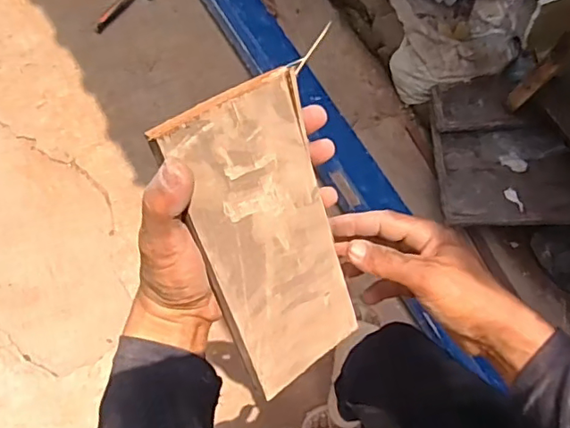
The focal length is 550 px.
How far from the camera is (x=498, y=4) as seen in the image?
1.484 metres

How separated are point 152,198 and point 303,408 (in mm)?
1147

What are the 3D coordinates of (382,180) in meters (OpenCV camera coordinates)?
(0.257, -0.089, 1.451)

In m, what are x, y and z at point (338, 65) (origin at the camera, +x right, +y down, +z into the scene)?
(0.154, -0.428, 1.593)

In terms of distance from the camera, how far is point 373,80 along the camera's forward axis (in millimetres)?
1570

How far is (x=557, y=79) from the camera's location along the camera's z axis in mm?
1237

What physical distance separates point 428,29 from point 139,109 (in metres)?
0.822

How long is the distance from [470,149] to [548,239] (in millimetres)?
298

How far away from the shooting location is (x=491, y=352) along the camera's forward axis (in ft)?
1.354

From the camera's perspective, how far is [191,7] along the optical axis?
1635 millimetres

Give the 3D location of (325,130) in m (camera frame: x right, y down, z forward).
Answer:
(0.109, -0.223, 1.484)

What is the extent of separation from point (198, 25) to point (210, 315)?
138.8 centimetres

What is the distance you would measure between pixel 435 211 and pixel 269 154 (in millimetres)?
1172

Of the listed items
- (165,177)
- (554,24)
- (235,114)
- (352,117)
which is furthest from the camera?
(352,117)

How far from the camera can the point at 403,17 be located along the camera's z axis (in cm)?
149.2

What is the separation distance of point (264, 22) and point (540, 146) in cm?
80.9

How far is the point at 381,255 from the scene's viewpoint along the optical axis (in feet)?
1.381

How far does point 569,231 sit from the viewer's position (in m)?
1.359

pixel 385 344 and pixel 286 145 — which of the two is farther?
pixel 385 344

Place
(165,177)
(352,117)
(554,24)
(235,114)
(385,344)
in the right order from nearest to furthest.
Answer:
(165,177) < (235,114) < (385,344) < (554,24) < (352,117)

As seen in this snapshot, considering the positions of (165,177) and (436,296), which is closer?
(165,177)

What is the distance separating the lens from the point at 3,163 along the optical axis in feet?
4.963
